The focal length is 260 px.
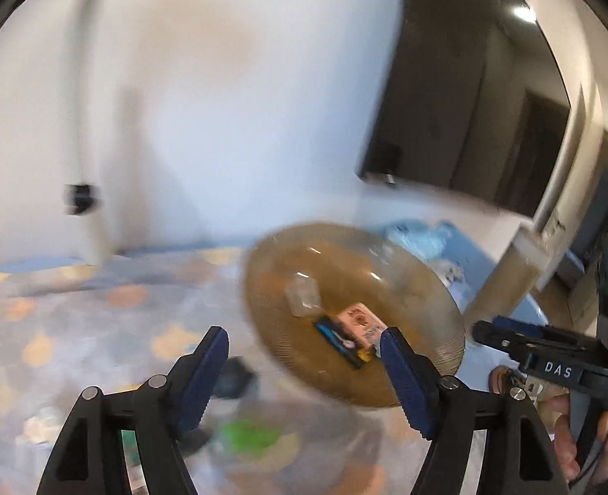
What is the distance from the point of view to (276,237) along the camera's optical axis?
1.011ft

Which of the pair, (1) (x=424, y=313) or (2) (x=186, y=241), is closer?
(1) (x=424, y=313)

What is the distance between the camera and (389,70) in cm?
23.3

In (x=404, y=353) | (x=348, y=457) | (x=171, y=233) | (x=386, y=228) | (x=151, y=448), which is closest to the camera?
(x=151, y=448)

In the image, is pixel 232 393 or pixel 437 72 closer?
pixel 232 393

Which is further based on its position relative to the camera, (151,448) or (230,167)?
(230,167)

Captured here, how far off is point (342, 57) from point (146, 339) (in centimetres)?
43.2

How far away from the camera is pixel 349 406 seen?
0.220 m

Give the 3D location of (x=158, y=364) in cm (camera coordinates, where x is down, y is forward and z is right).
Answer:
(11.6, 20.9, -14.7)

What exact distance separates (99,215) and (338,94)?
0.351m

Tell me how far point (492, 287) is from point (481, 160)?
0.786ft

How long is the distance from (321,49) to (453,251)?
465 millimetres

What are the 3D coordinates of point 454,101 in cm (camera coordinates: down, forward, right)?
(-21.3, 27.8, 21.6)

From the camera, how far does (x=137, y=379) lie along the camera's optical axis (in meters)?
0.188

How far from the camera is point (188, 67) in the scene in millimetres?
228

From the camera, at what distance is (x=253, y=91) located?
28.1cm

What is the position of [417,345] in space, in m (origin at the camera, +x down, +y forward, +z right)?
(0.125, 0.292, 0.148)

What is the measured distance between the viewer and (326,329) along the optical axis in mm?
288

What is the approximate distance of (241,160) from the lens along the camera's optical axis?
13.17 inches

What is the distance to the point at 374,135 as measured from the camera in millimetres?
281

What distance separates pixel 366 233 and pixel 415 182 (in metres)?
0.108

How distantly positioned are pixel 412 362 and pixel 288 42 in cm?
35.6

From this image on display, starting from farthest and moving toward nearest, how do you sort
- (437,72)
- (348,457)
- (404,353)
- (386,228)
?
(386,228)
(437,72)
(348,457)
(404,353)
